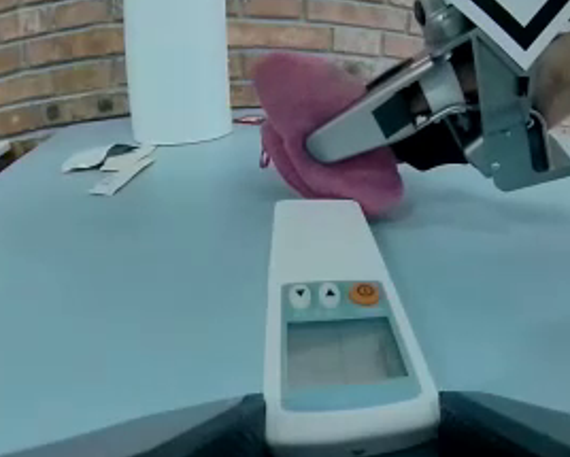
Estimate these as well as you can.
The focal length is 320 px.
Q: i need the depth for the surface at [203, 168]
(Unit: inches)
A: 12.9 inches
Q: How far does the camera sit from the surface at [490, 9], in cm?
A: 11.4 centimeters
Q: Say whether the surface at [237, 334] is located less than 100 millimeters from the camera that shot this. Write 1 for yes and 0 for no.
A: 0
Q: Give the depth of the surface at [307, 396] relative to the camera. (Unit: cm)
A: 9.0 centimeters
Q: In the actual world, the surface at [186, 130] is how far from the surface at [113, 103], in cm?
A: 31.6 centimeters
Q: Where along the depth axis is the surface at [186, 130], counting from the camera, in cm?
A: 40.6 centimeters
